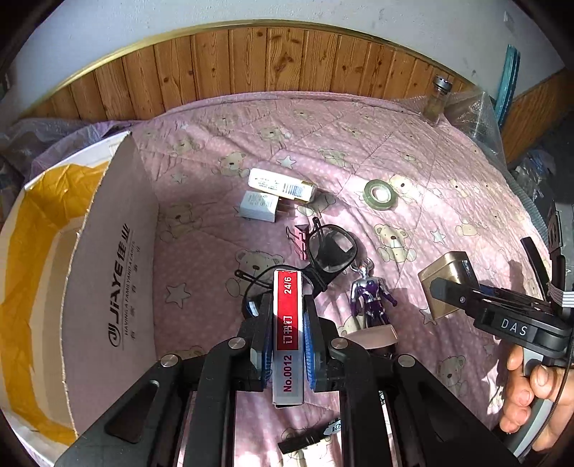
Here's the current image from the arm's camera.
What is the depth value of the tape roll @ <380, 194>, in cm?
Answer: About 30.2 cm
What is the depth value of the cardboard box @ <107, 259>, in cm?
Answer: About 12.3 cm
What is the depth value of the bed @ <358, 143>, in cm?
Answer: About 38.6 cm
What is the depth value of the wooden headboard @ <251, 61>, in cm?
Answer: About 40.4 cm
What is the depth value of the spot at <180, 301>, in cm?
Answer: About 20.1 cm
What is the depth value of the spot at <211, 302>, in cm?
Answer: About 20.5 cm
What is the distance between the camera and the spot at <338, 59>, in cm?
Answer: About 42.7 cm
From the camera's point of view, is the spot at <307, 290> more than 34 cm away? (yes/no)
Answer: No
